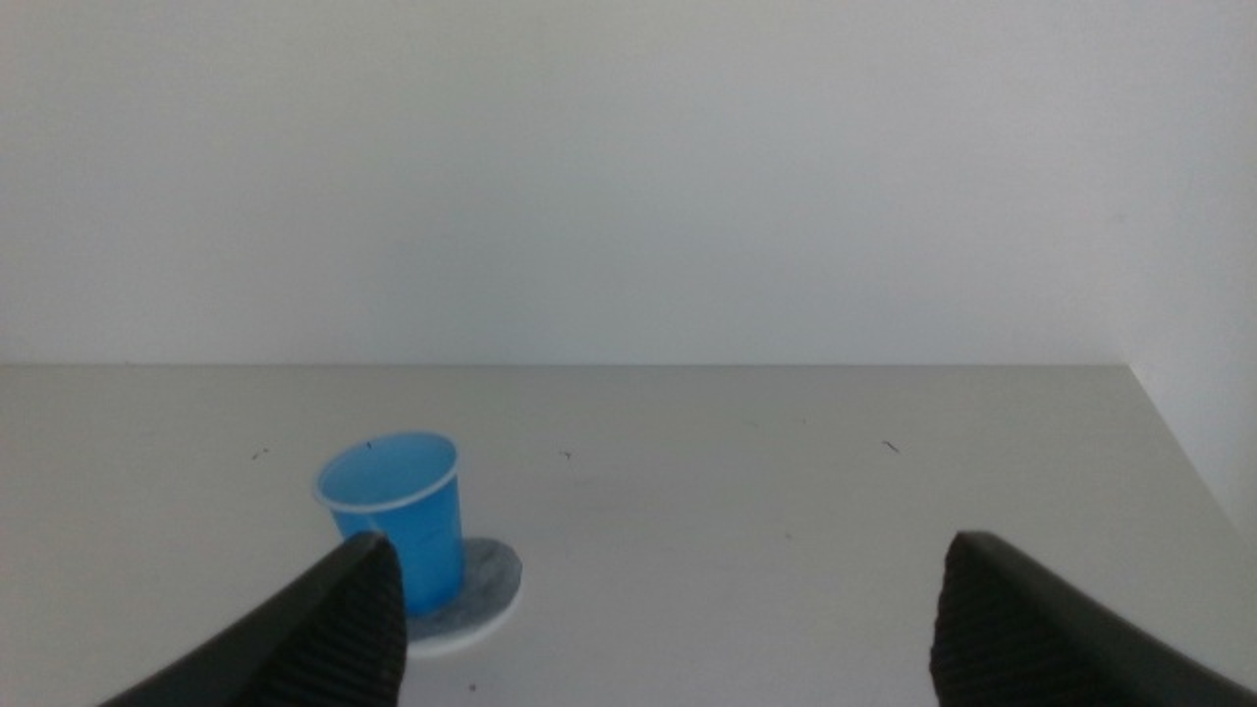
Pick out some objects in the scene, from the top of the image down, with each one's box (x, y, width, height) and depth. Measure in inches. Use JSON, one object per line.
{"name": "blue plastic cup", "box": [314, 432, 150, 183], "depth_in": 17.3}
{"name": "gray round coaster", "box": [407, 538, 115, 120], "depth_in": 19.0}

